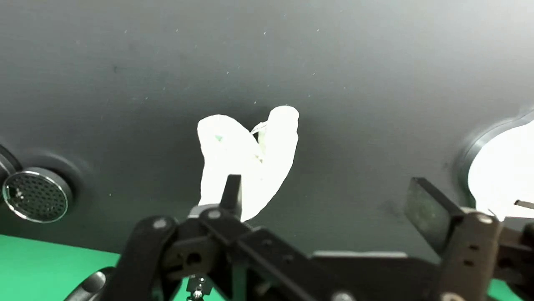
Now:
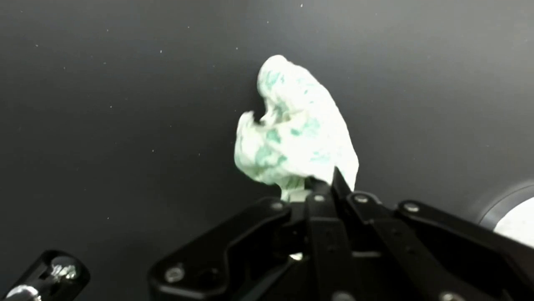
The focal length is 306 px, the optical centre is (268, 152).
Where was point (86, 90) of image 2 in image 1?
[211, 60]
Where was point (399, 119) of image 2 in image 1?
[427, 77]
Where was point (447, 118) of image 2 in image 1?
[460, 76]
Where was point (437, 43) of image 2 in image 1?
[460, 22]
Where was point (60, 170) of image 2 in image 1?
[192, 116]
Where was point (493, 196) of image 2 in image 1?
[483, 129]
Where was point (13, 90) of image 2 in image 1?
[161, 61]
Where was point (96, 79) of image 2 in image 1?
[219, 52]
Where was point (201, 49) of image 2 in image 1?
[294, 30]
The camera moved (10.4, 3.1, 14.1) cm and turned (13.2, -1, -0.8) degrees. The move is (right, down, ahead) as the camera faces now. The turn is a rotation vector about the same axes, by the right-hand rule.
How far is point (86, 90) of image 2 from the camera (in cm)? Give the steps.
Match in image 1: (211, 60)
Lens distortion: small
Corrected for the turn = (211, 60) rotated by (-13.2, 1, 0.8) degrees = (219, 133)
Parallax in x = 219 − 86 = 133 px
Pixels from centre = 219 − 268 = -49 px
Depth = (focal length × move right − pixels from centre × move ahead) / parallax = (306 × 10.4 − (-49) × 14.1) / 133 = (3182.4 − (-690.9)) / 133 = 3873.3 / 133 = 29.1 cm
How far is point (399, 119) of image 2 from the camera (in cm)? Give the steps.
Match in image 1: (427, 77)
Lens distortion: small
Corrected for the turn = (427, 77) rotated by (-13.2, 1, 0.8) degrees = (430, 151)
Parallax in y = 151 − 119 = 32 px
Pixels from centre = 151 − 152 = -1 px
Depth = (focal length × move down − pixels from centre × move ahead) / parallax = (306 × 3.1 − (-1) × 14.1) / 32 = (948.6 − (-14.1)) / 32 = 962.7 / 32 = 30.1 cm
